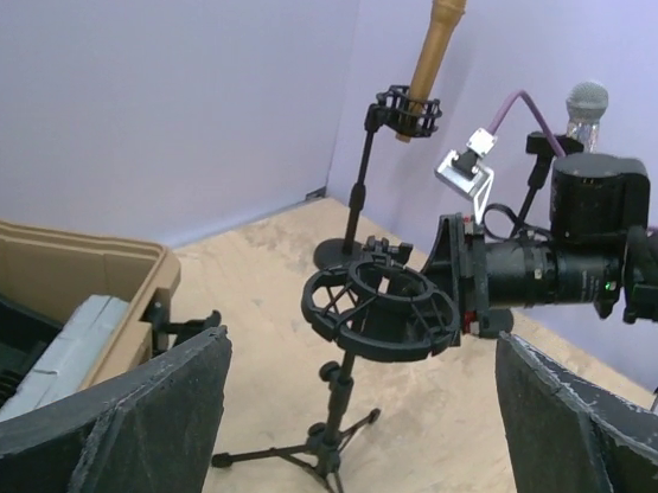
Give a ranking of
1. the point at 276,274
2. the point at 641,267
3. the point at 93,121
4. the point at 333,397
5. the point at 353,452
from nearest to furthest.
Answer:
the point at 641,267
the point at 333,397
the point at 353,452
the point at 93,121
the point at 276,274

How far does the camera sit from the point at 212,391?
13.2 cm

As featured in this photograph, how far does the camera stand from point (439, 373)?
2.288 feet

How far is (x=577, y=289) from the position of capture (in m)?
0.37

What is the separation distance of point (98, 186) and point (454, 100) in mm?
562

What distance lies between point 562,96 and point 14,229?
708 mm

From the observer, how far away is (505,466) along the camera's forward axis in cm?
58.2

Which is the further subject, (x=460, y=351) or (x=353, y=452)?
(x=460, y=351)

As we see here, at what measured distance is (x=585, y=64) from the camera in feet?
2.24

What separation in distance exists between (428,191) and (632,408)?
0.88m

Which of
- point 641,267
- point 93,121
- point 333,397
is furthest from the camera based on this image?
point 93,121

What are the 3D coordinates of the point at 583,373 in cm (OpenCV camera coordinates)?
(38.9, 19.5, 73.1)

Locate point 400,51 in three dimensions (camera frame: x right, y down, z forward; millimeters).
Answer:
(127, -344, 896)

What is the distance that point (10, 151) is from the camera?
2.093 ft

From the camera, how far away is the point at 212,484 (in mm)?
527

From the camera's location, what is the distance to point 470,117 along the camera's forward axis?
2.754ft

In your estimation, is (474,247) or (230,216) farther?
(230,216)

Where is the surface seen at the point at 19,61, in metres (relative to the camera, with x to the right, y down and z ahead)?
(-0.333, -0.201, 0.597)

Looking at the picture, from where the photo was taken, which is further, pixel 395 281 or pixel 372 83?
pixel 372 83

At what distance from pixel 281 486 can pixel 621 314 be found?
570 mm

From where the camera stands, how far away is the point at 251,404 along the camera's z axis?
0.62m

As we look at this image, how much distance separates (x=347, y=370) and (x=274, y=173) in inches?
23.90

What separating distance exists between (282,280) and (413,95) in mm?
350
